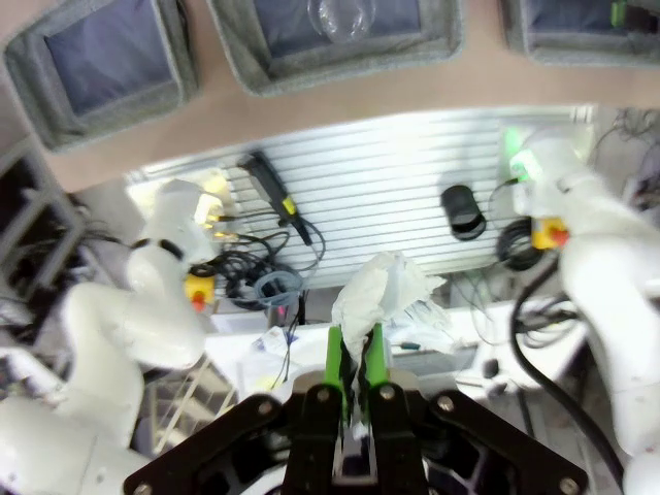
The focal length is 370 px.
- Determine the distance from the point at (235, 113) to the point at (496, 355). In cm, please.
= 101
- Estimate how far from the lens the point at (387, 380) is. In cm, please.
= 12
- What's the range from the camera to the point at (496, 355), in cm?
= 107
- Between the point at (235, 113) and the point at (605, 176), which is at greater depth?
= point at (605, 176)
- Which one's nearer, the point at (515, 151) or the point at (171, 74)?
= point at (171, 74)
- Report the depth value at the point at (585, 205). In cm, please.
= 53
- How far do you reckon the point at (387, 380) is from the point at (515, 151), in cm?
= 74
